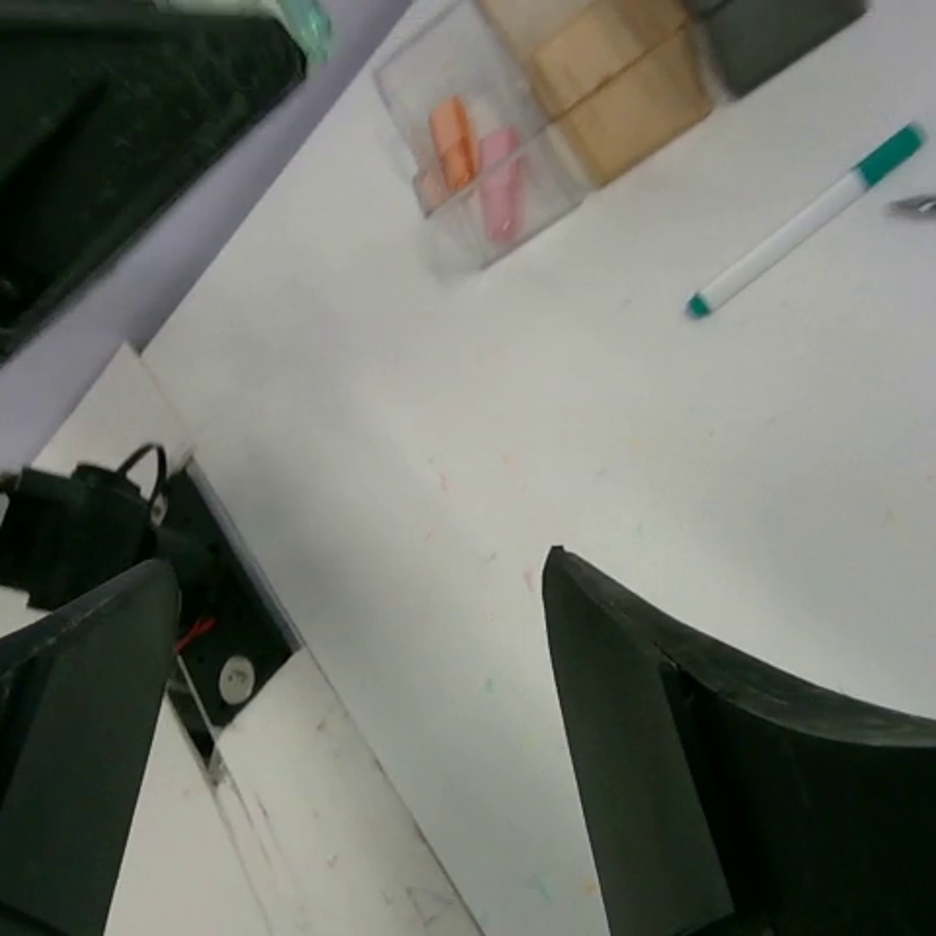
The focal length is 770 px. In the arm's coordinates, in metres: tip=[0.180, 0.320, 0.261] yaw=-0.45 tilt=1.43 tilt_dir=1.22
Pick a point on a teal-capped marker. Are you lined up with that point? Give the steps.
Teal-capped marker: at (903, 145)
Where the gripper would land if lowered vertically: (706, 748)
Offset right in the image ≈ 0.146 m
Offset up in the image ≈ 0.243 m
Image right, in the arm's axes = (cos(yaw), sin(yaw)) = (cos(-0.45), sin(-0.45)) = (0.900, -0.435)
Image up, in the arm's axes = (-sin(yaw), cos(yaw)) = (0.435, 0.900)
Move = offset right * image right + offset up * image up = 0.146 * (0.900, -0.435) + 0.243 * (0.435, 0.900) = (0.237, 0.155) m
New position = tip + move = (0.180, 0.320) + (0.237, 0.155) = (0.417, 0.475) m
Length of the move = sqrt(0.237^2 + 0.155^2) = 0.283 m
Lined up (within 0.02 m)? 0.283 >= 0.02, so no
